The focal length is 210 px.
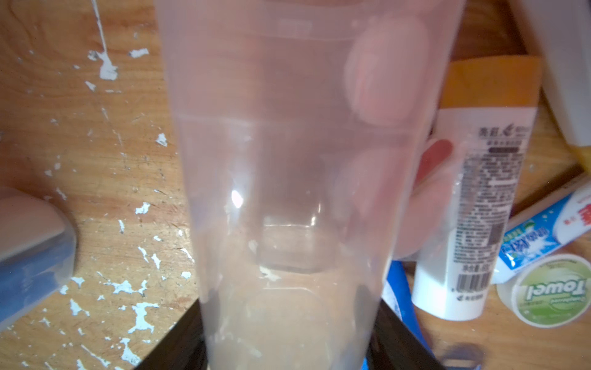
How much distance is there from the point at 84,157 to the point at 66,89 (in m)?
0.036

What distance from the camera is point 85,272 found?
14.6cm

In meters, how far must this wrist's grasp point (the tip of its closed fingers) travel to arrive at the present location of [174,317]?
0.110

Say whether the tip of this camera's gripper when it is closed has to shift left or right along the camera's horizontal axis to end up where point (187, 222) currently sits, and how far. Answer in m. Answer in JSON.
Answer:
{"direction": "left", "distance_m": 0.065}

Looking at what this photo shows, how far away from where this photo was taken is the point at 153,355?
61 mm

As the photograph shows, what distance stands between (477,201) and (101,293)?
0.239 m

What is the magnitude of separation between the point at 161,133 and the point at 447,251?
166 millimetres

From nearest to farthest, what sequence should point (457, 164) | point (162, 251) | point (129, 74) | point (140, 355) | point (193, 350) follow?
point (193, 350) < point (457, 164) < point (129, 74) < point (162, 251) < point (140, 355)

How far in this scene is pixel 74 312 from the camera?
0.155 m

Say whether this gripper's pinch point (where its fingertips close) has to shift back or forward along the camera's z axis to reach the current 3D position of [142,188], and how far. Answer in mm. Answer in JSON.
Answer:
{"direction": "forward", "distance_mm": 33}

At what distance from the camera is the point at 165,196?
129 millimetres

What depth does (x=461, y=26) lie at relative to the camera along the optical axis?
0.100m

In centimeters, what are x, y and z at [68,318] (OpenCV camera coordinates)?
(-16.7, 9.7, 15.6)

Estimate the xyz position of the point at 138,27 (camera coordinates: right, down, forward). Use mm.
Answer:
(-78, -74, 107)

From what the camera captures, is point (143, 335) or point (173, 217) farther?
point (143, 335)

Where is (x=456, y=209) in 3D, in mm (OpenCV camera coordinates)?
(78, 12, 97)

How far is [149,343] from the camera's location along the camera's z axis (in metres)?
0.158

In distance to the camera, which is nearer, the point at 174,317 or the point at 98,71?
the point at 98,71

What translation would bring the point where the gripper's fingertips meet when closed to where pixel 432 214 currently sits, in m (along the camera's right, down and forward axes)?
(0.065, -0.036, -0.001)

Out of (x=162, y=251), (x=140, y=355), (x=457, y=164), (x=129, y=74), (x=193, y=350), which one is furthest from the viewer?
(x=140, y=355)

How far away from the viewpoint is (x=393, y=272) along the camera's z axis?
12.4cm

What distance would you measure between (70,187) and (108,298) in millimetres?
78

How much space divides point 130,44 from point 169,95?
0.097ft

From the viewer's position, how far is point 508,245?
11.9 cm

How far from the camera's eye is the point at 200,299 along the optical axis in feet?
0.275

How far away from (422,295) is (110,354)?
23.2 centimetres

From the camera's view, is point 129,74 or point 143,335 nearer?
point 129,74
